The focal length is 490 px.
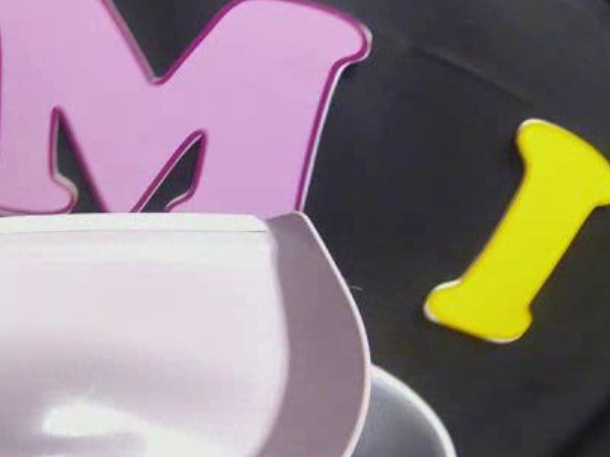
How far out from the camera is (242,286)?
180 mm

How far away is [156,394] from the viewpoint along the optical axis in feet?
0.478

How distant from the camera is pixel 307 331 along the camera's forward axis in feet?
0.558

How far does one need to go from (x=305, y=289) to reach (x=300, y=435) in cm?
6.0

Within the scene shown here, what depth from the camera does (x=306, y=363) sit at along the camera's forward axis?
0.163 meters

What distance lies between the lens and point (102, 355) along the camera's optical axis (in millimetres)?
145

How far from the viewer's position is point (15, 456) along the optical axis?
11.3cm

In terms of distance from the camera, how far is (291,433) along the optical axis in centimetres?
14.5

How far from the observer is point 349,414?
0.449ft

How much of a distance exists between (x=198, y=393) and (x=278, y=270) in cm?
6.3

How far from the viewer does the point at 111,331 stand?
0.150 m

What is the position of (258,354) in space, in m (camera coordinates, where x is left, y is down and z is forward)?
(0.016, 0.051, 0.167)

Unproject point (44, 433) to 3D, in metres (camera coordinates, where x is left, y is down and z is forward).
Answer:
(0.080, 0.074, 0.122)

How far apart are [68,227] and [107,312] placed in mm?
41

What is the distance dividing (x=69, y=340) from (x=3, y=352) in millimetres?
24

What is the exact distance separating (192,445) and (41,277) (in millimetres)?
87

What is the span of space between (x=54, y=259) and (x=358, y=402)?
0.389ft

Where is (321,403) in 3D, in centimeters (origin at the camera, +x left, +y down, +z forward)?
(-0.8, 6.2, 14.8)
